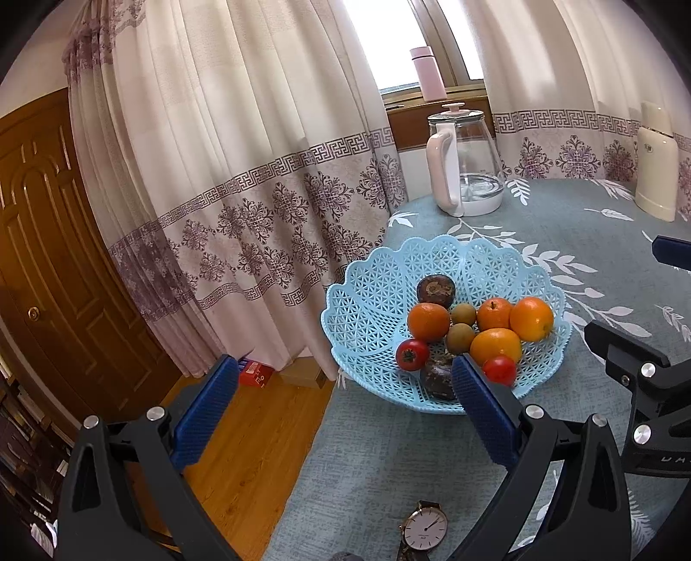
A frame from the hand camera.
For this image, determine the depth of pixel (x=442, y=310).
It's about 8.8 inches away.

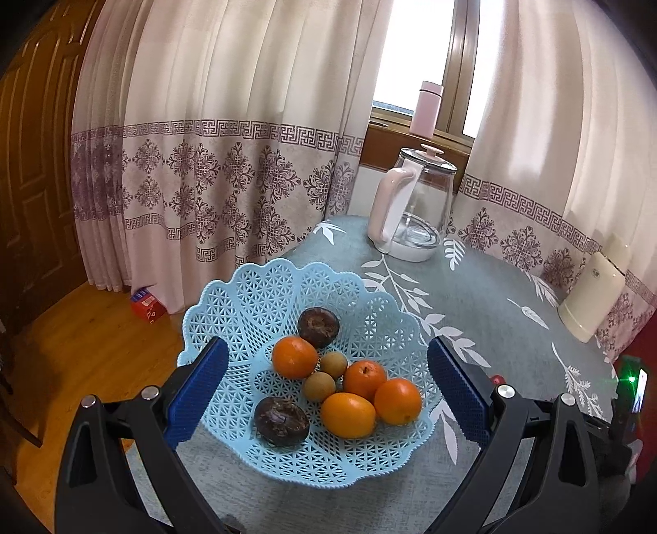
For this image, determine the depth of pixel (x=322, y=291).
It's about 11.0 inches away.

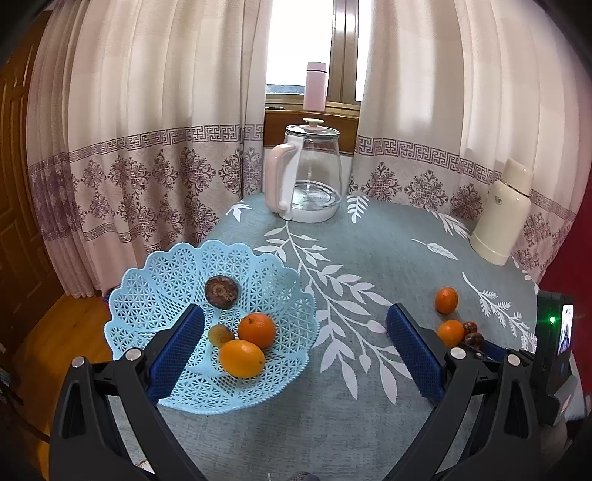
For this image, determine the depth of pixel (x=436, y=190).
It's about 22.8 inches away.

